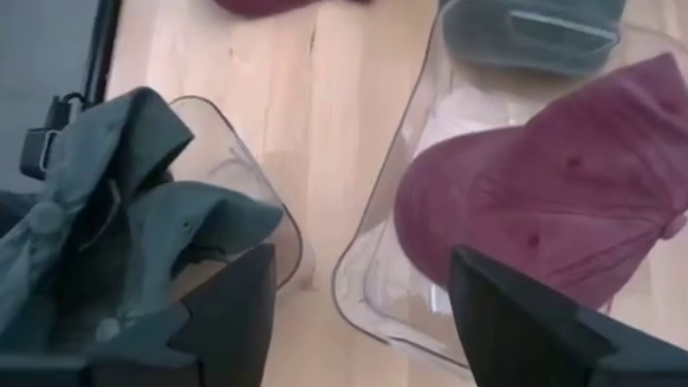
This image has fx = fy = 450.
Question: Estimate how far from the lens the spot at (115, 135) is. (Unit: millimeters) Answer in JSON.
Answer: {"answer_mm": 264}

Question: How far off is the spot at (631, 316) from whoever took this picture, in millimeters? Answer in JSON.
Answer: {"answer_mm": 371}

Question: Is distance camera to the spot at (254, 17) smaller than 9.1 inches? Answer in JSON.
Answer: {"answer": false}

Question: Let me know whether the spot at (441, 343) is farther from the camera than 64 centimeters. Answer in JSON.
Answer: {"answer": false}

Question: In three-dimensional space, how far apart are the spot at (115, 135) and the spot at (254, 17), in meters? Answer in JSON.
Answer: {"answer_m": 0.293}

